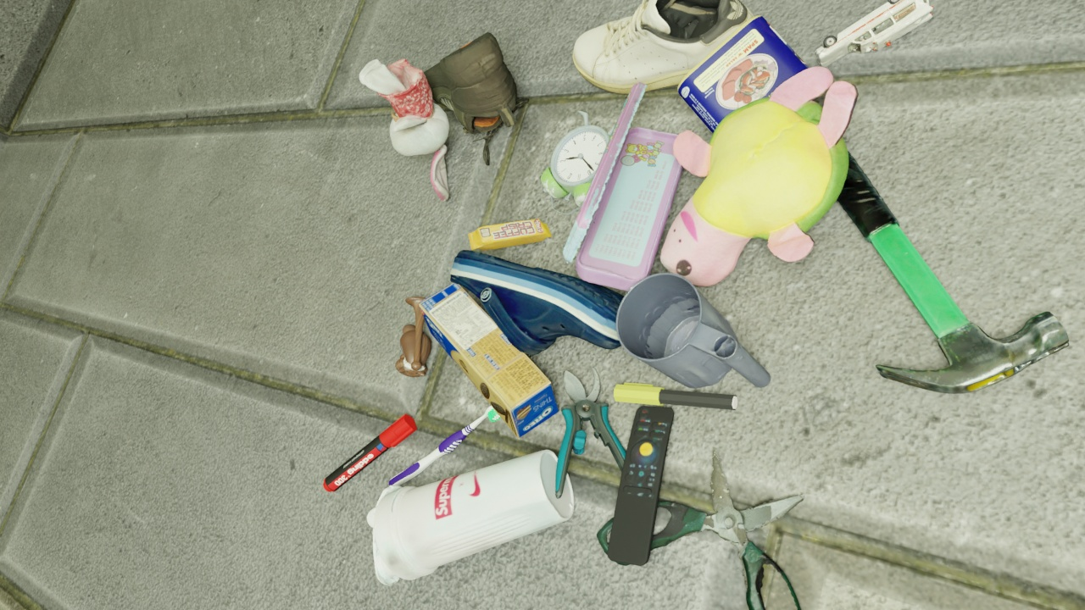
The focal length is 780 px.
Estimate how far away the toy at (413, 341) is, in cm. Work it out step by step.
Edges: (422, 297), (409, 376)
Physical size across the view ≈ 9.9 cm
Size in the image = √((422 - 409)² + (376 - 297)²) = 80 px
Depth = focal length × physical size / size in the image = 780 × 9.9 / 80 = 96.5 cm
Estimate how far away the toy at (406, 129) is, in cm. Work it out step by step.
Edges: (374, 59), (445, 200)
Physical size across the view ≈ 20.4 cm
Size in the image = √((445 - 374)² + (200 - 59)²) = 158 px
Depth = focal length × physical size / size in the image = 780 × 20.4 / 158 = 100.7 cm
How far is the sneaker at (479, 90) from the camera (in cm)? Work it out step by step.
Edges: (427, 69), (490, 164)
Physical size across the view ≈ 14.9 cm
Size in the image = √((490 - 427)² + (164 - 69)²) = 114 px
Depth = focal length × physical size / size in the image = 780 × 14.9 / 114 = 101.9 cm
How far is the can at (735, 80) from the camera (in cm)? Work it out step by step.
Edges: (695, 113), (782, 39)
Physical size across the view ≈ 11.7 cm
Size in the image = √((782 - 695)² + (113 - 39)²) = 114 px
Depth = focal length × physical size / size in the image = 780 × 11.7 / 114 = 80.1 cm
